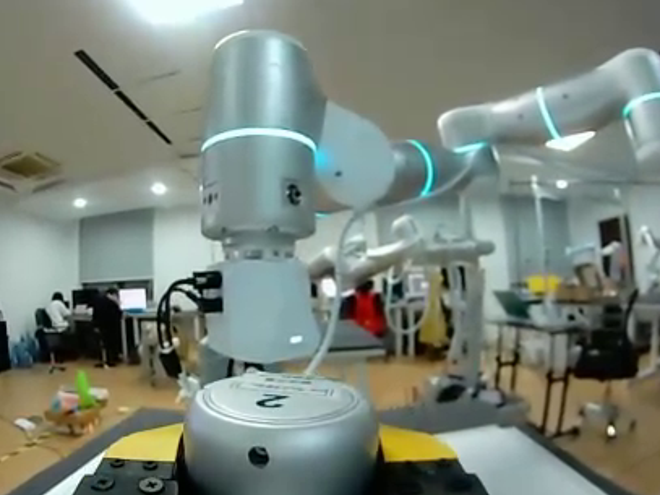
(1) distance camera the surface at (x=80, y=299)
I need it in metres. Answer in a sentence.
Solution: From the lens, the surface at (x=80, y=299) is about 4.55 m away.
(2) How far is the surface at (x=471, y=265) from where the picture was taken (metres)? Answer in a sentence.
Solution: From the lens, the surface at (x=471, y=265) is about 2.04 m away.
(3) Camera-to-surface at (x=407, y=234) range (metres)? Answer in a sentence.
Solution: The photo places the surface at (x=407, y=234) at a depth of 1.44 m.
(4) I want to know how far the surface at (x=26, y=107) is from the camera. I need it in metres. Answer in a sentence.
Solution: The surface at (x=26, y=107) lies at roughly 1.87 m from the camera.
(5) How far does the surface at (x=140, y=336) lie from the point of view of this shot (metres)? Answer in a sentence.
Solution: Measured from the camera, the surface at (x=140, y=336) is 4.50 m away.
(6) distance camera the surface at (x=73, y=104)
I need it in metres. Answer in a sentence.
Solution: The surface at (x=73, y=104) appears at a camera distance of 2.12 m.
